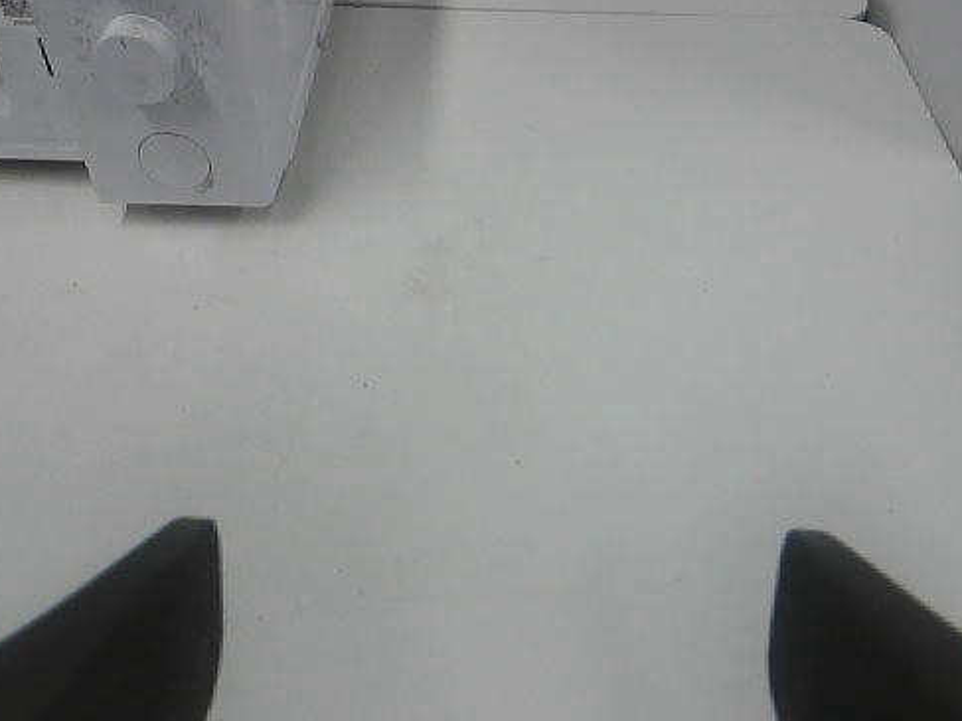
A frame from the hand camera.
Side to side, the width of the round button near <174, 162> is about 3.5 centimeters.
